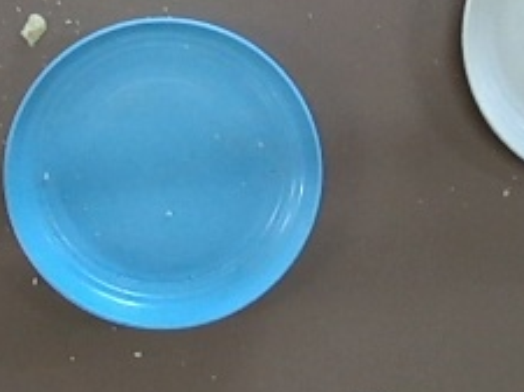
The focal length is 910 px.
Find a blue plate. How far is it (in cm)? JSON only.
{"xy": [164, 150], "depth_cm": 57.7}
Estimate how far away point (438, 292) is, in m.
0.595
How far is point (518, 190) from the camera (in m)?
0.586
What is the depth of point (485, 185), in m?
0.586
